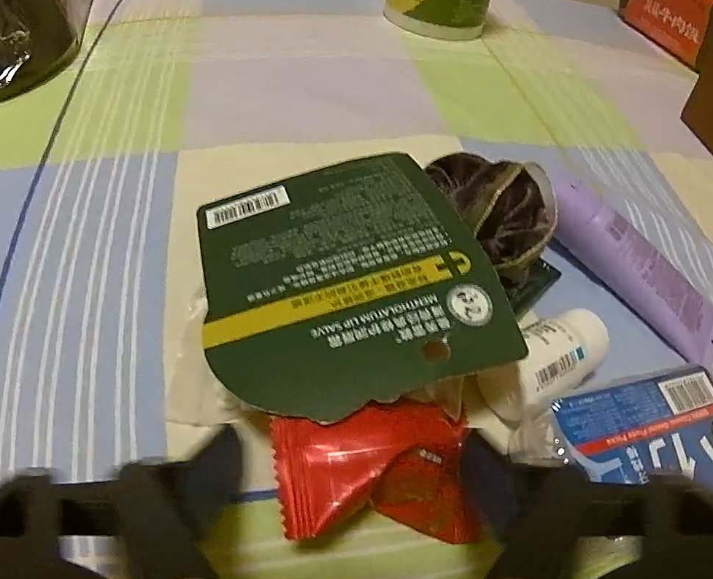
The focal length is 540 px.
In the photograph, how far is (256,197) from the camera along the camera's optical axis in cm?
20.6

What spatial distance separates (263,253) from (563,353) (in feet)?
0.347

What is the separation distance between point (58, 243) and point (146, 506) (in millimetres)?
164

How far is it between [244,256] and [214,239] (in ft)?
0.058

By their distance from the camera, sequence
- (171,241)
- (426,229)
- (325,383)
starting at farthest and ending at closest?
1. (171,241)
2. (426,229)
3. (325,383)

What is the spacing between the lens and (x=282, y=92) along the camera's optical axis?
294mm

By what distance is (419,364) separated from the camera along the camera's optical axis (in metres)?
0.147

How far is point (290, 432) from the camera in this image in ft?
0.458

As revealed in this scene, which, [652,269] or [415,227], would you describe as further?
[652,269]

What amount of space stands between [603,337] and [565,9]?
17.81 inches

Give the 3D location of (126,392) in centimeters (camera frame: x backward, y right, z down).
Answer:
(-16.9, -7.7, 3.4)

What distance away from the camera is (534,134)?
11.95 inches

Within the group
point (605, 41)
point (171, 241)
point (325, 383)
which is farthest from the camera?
point (605, 41)

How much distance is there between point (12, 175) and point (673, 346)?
1.057ft

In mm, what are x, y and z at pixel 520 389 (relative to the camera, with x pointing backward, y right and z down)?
(-165, 52, 31)

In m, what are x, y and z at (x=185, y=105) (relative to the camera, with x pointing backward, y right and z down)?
(-0.277, -0.094, -0.102)

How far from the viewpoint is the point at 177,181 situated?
23.6cm

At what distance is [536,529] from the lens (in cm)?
7.4

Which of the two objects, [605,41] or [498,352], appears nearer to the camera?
[498,352]

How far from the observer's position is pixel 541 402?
166 mm

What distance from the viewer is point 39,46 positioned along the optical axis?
268 millimetres

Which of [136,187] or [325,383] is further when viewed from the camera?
[136,187]

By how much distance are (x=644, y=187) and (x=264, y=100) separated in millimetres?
227
